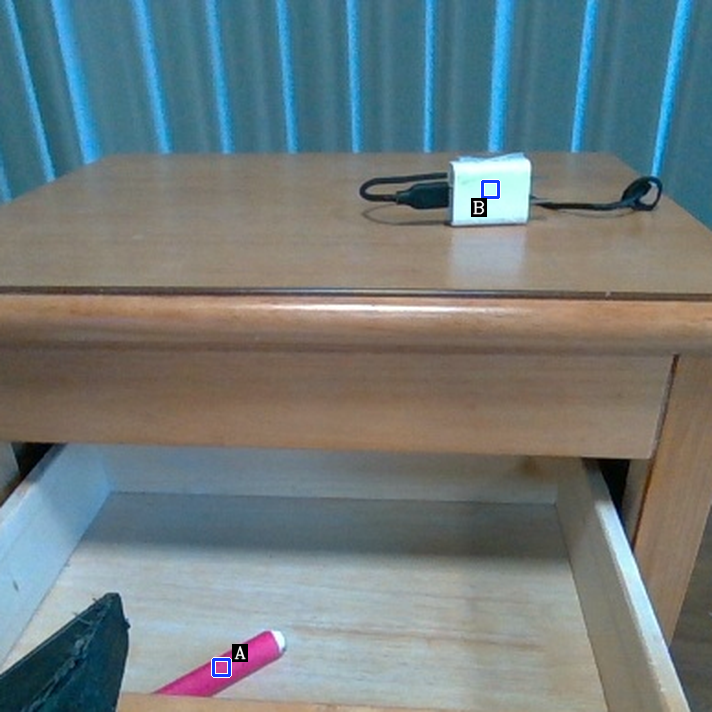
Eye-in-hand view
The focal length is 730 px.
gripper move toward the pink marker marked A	Left by 8.1 centimeters, down by 23.5 centimeters, forward by 21.1 centimeters.
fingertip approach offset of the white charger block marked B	38.8 centimeters.
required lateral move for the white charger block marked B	Right.
